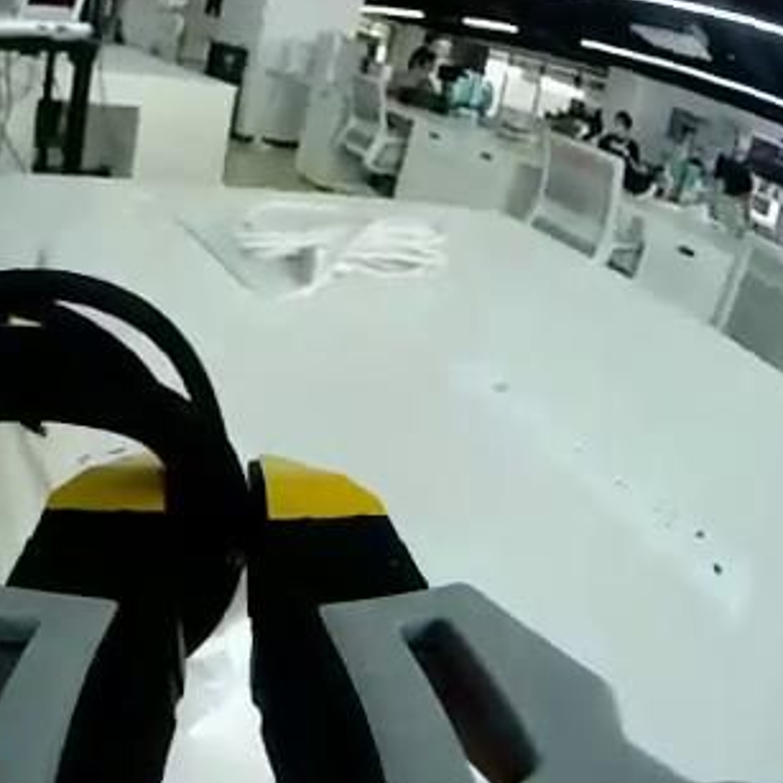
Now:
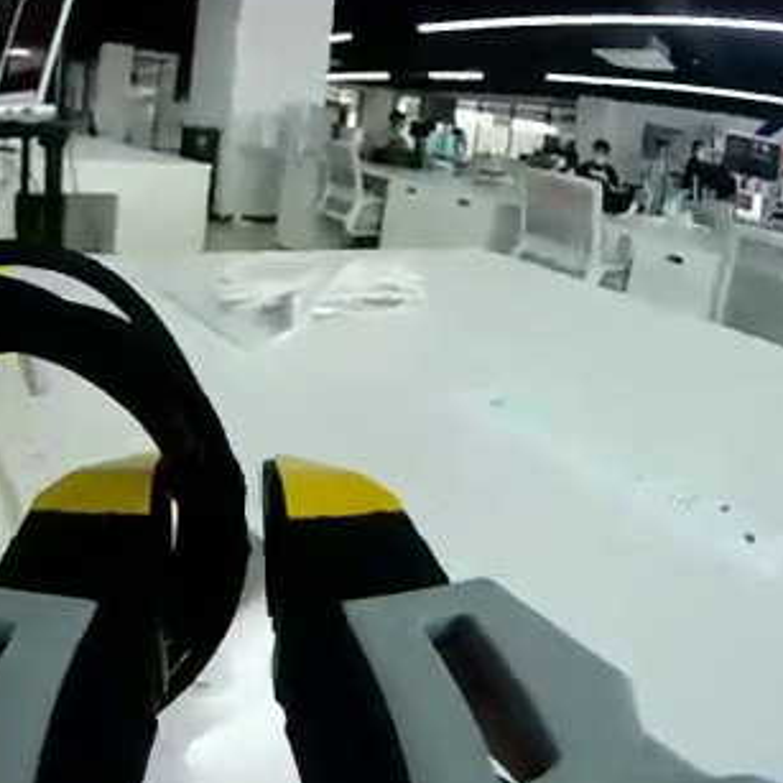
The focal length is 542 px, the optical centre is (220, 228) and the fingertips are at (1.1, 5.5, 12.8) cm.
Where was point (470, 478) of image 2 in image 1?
[468, 463]
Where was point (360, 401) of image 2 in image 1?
[373, 369]
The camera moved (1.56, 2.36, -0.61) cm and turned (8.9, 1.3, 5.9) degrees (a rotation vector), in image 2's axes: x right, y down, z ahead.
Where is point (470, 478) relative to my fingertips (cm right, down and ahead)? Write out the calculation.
Same point in image 1: (468, 463)
Lens distortion: too large to triangulate
Estimated depth ≈ 27.2 cm
Right of the camera ≈ 14.8 cm
Down from the camera ≈ 14.8 cm
From the fingertips = (right, down, depth) − fingertips = (14.8, 14.8, 27.2) − (1.1, 5.5, 12.8) = (13.7, 9.3, 14.4) cm
If I closed now, would that point be between the fingertips? no
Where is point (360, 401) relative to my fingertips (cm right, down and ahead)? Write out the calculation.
Same point in image 1: (373, 369)
Lens distortion: too large to triangulate
Estimated depth ≈ 36.8 cm
Right of the camera ≈ 10.1 cm
Down from the camera ≈ 12.5 cm
From the fingertips = (right, down, depth) − fingertips = (10.1, 12.5, 36.8) − (1.1, 5.5, 12.8) = (9.0, 7.0, 24.0) cm
If I closed now, would that point be between the fingertips? no
